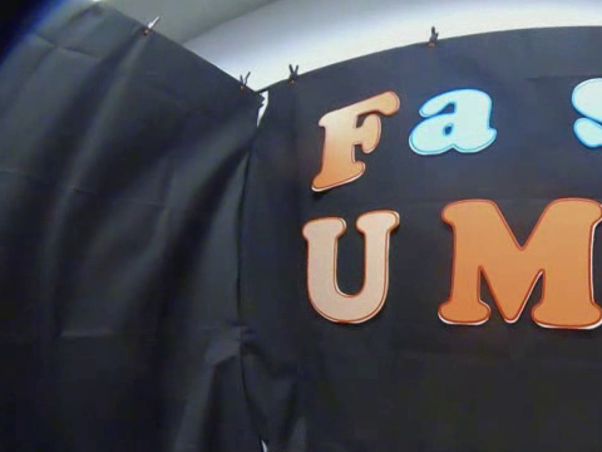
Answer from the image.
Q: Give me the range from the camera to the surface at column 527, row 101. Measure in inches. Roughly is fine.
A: It's roughly 35 in from the lens.
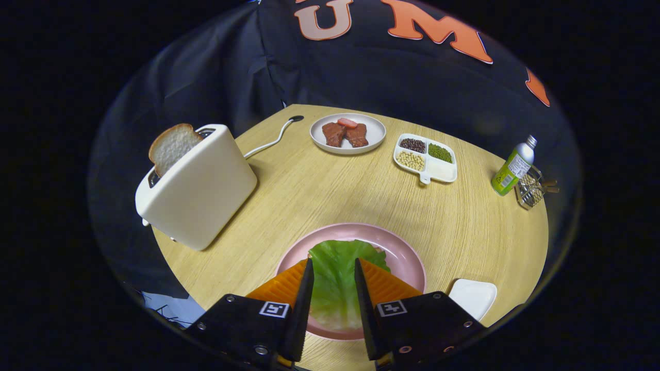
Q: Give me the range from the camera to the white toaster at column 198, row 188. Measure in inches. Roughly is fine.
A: It's roughly 8 in from the lens.
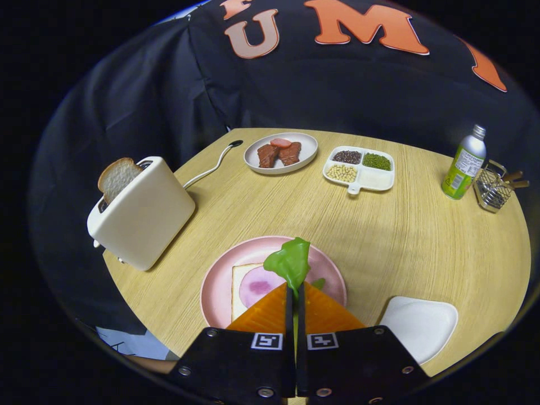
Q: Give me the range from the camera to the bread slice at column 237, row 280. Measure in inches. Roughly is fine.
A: It's roughly 9 in from the lens.
